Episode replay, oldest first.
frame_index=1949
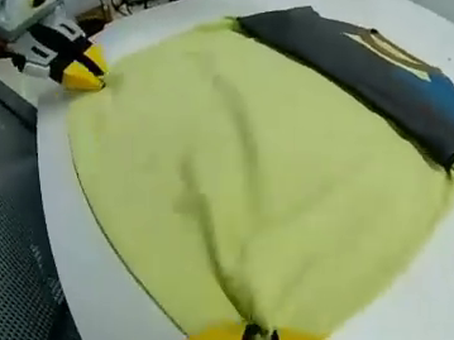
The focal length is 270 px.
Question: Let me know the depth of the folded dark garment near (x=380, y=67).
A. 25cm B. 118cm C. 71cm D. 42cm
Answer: A

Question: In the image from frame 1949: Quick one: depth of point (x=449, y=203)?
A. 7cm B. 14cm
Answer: B

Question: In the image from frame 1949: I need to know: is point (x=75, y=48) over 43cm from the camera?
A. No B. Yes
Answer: A

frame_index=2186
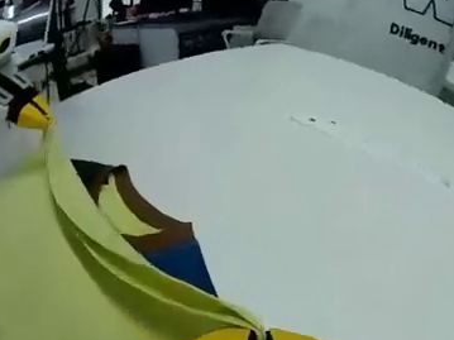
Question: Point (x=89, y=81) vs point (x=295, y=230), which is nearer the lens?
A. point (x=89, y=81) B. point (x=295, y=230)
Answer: B

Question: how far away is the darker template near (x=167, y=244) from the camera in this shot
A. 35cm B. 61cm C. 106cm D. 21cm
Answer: D

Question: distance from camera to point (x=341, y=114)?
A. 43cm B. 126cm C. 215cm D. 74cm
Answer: A

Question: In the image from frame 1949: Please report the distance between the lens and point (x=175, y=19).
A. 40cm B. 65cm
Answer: A

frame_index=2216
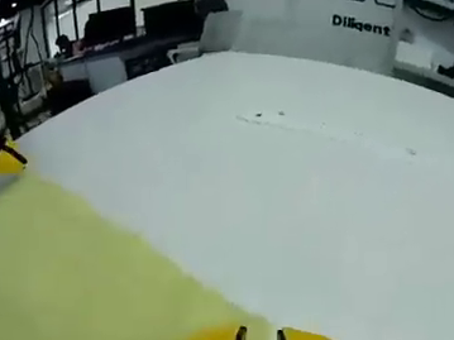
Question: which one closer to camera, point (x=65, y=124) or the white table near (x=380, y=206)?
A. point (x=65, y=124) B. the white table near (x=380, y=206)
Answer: B

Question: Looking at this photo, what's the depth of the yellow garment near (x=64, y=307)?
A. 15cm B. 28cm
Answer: A

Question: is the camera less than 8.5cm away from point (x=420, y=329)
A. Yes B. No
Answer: B

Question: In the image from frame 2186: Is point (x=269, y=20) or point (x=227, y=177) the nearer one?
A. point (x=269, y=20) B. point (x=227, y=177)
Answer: B

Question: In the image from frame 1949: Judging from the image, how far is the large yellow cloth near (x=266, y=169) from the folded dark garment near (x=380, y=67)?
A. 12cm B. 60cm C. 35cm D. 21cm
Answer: D

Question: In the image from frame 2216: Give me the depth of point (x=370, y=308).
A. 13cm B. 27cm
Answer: A

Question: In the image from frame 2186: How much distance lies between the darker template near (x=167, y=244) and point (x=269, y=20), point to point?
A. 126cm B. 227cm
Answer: B

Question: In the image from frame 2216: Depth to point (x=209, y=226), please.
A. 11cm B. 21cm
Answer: B

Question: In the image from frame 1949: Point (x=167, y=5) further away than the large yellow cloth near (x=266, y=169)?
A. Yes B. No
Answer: A

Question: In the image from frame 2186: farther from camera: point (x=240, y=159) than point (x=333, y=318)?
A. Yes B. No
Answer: A

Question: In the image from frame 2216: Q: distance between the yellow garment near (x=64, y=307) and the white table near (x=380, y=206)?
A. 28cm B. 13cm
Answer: A

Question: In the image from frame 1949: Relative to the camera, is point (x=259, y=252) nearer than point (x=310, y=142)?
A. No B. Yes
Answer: B

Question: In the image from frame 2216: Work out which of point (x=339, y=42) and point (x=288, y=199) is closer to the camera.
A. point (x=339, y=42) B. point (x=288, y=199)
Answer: B

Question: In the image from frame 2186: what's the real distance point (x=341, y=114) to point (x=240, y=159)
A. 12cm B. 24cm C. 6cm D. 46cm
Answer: B

